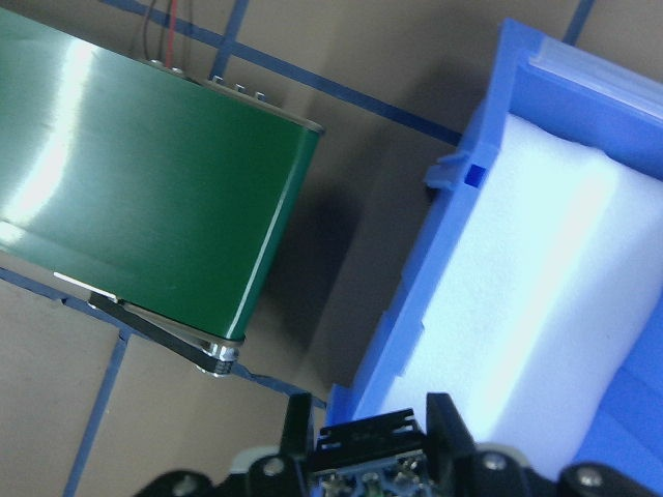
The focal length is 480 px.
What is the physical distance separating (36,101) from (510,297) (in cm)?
35.4

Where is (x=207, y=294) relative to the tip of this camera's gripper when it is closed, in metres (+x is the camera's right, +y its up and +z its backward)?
(-0.098, 0.027, -0.161)

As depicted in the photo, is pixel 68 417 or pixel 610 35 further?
pixel 68 417

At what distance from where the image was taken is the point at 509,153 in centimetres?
34.9

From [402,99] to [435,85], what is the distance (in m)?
0.026

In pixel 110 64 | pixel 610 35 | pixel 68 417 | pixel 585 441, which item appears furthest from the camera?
pixel 68 417

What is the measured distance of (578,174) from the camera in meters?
0.348

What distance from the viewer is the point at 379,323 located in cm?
38.2

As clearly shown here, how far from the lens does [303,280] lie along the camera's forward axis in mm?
381

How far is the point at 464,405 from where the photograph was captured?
37.8 centimetres

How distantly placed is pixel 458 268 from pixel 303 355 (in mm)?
142

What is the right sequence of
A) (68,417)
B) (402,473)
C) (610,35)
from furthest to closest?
(68,417) > (610,35) > (402,473)

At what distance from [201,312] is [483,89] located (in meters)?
0.256

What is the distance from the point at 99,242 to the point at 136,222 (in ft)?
0.094

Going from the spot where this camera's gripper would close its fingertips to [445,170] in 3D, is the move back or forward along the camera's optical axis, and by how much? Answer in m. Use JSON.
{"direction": "forward", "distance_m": 0.126}

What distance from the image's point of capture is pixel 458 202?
242 mm

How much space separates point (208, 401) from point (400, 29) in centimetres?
33.0

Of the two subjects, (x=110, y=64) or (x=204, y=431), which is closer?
(x=110, y=64)

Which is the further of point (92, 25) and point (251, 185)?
point (92, 25)

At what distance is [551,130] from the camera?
34.9 cm

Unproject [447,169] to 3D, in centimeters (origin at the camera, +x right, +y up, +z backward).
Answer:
(6.5, 4.5, -28.4)

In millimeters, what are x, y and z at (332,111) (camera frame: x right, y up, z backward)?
(-4, 101, -361)

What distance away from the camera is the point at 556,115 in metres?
0.330

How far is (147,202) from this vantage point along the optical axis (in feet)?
1.015

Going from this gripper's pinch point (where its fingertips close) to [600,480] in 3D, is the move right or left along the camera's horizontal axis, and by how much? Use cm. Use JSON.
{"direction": "right", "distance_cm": 4.5}

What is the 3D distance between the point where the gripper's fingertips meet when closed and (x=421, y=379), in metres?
0.229

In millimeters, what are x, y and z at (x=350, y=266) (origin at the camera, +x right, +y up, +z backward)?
(10, -17, -377)
